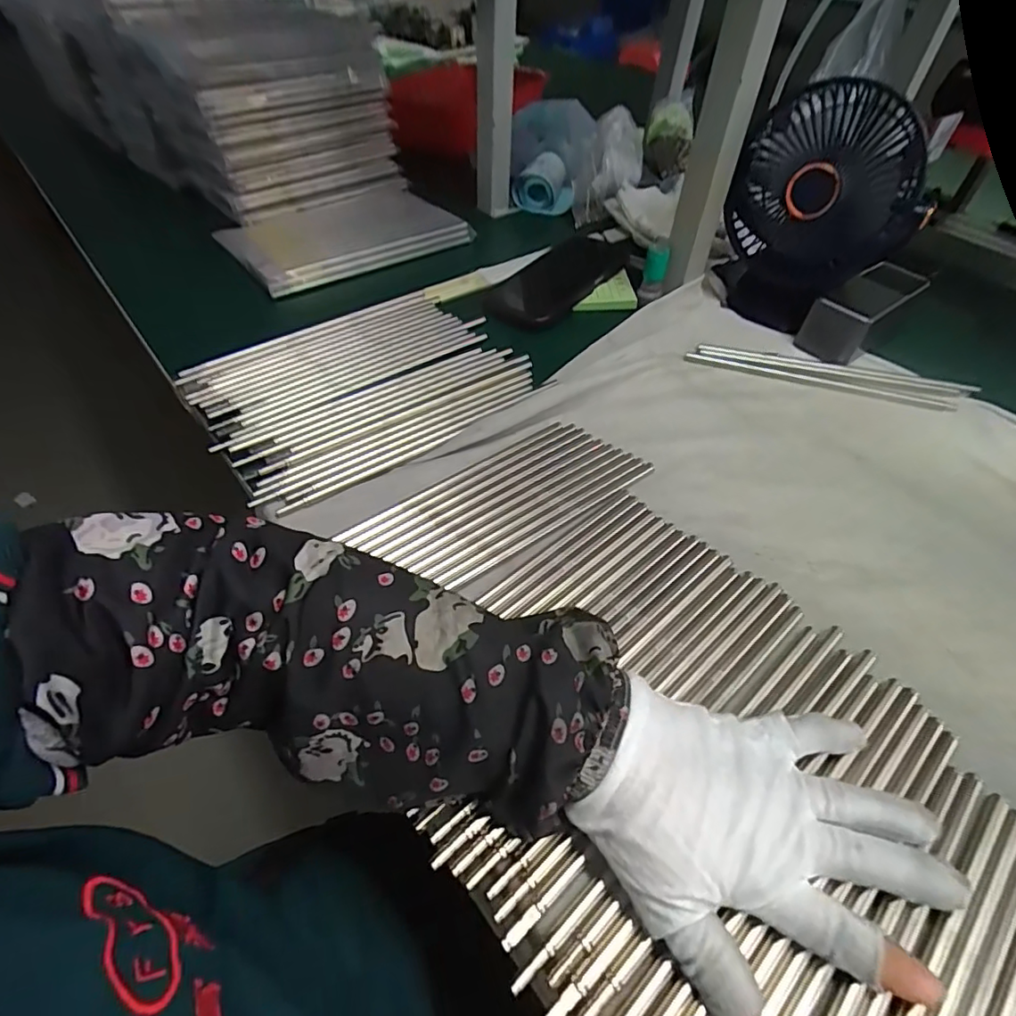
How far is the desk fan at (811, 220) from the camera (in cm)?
48.6
